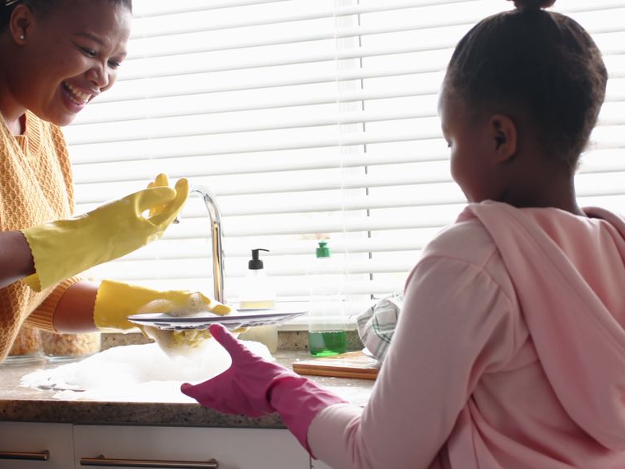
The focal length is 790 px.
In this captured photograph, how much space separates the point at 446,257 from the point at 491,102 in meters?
0.17

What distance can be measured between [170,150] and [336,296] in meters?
0.59

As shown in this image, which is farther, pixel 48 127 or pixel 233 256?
pixel 233 256

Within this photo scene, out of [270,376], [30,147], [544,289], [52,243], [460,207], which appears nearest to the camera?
[544,289]

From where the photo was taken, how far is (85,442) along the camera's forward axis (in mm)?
1364

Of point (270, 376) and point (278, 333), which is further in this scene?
point (278, 333)

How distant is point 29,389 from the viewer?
148cm

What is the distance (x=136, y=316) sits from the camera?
1418 millimetres

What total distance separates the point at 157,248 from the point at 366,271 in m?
0.55

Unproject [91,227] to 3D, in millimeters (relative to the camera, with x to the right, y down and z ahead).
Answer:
(-360, -11, 1301)

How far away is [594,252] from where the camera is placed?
30.7 inches

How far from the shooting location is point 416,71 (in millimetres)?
1776

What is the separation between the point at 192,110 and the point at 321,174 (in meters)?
0.36

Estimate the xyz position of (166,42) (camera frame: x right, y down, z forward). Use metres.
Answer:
(-0.37, -0.49, 2.03)

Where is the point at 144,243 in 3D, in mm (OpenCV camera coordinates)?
(-290, 15, 1371)

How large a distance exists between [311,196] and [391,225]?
236mm

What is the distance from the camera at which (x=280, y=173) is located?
77.4 inches

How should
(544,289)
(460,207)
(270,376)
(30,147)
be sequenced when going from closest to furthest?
1. (544,289)
2. (270,376)
3. (30,147)
4. (460,207)

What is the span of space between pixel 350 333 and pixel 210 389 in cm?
84

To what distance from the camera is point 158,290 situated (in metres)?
1.60

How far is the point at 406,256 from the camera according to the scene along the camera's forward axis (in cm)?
183

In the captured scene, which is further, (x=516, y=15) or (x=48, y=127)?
(x=48, y=127)

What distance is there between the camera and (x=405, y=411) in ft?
2.40
